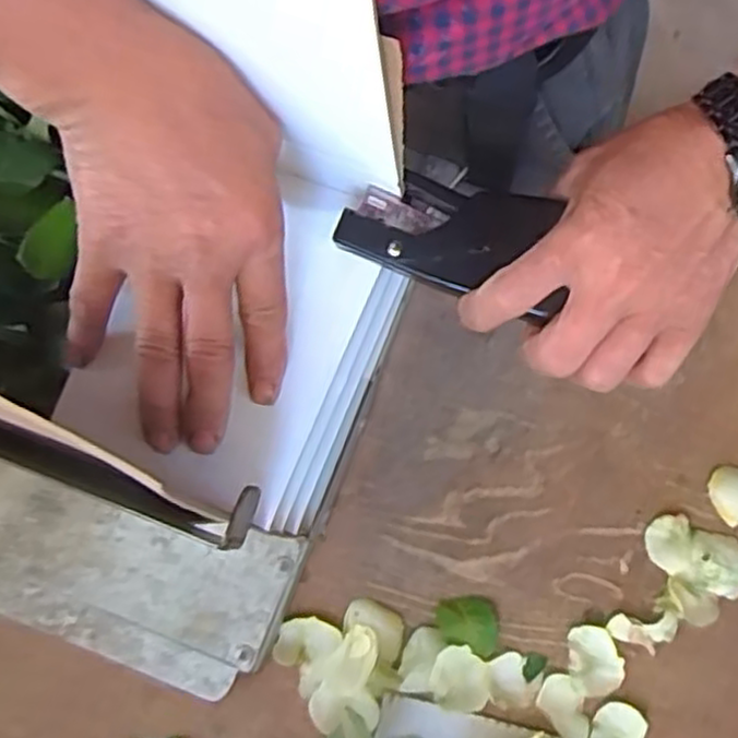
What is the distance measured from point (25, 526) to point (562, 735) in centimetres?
34.0

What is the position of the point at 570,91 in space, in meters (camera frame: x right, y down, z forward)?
(0.109, -0.150, 0.413)

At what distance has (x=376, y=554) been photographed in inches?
19.36

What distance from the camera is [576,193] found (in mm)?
348

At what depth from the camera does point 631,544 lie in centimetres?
47.4

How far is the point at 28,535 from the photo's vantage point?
48.9 cm

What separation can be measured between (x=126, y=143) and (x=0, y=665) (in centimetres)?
35.4

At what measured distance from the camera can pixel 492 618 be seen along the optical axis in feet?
1.54

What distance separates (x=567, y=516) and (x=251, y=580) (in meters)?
0.19

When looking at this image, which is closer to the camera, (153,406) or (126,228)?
(126,228)

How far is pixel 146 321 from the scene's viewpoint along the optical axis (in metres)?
0.35

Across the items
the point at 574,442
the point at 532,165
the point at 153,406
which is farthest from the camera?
the point at 574,442

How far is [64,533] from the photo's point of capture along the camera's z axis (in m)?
0.48

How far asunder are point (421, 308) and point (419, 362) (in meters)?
0.04

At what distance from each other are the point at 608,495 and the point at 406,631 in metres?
0.15

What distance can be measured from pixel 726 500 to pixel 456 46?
317 millimetres

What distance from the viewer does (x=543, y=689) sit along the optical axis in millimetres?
457

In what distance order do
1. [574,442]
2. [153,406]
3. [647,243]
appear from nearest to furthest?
[647,243] < [153,406] < [574,442]

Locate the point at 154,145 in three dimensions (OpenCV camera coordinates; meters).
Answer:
(-0.082, -0.087, 0.309)

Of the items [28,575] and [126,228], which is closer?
[126,228]

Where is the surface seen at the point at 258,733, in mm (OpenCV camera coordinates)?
(-64, 213, 471)

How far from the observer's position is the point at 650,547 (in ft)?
1.54

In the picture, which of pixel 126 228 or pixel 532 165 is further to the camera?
pixel 532 165
